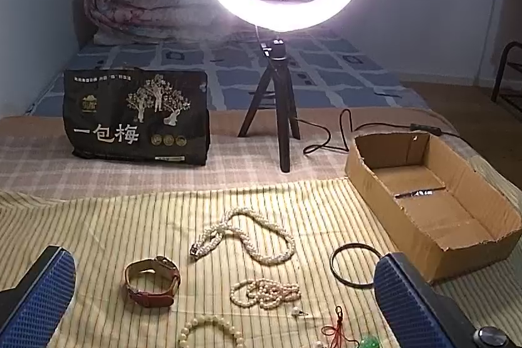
**narrower than 40 centimeters, the black printed bag at (126, 113)? Answer yes or no.**
Yes

**Between the black printed bag at (126, 113) and the brown leather watch at (161, 266), what's the distance in cm?**
27

**closer one? the brown leather watch at (161, 266) / the tripod at (276, 73)**
brown leather watch

**What depth would a depth sensor at the camera report for the black printed bag at (126, 113) in cm?**
59

